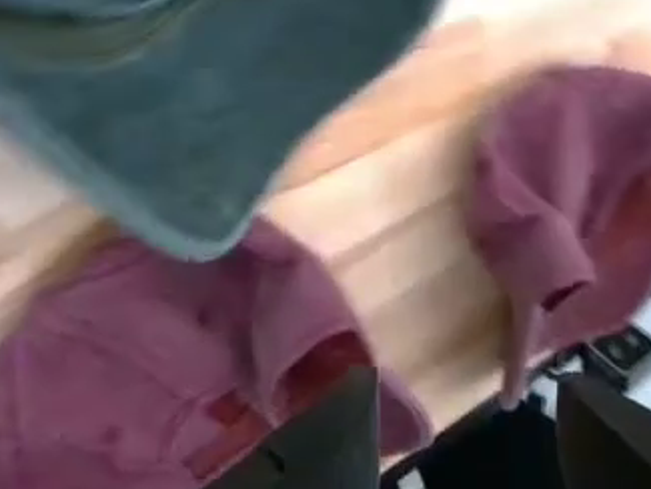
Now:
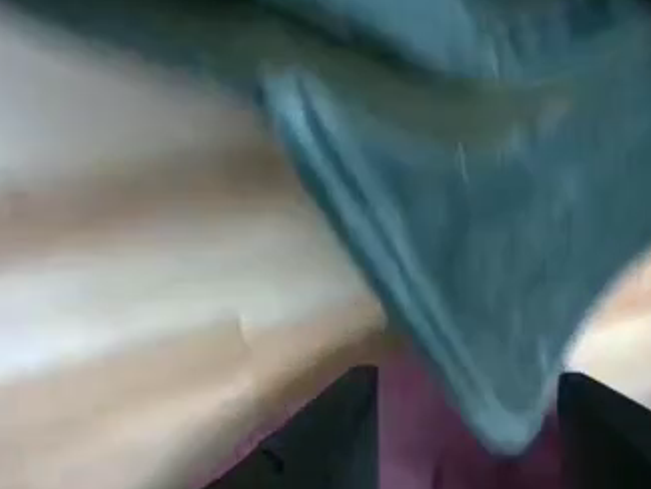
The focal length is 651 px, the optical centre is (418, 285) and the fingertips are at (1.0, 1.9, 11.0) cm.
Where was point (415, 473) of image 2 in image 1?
[176, 310]
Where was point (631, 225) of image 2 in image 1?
[283, 109]
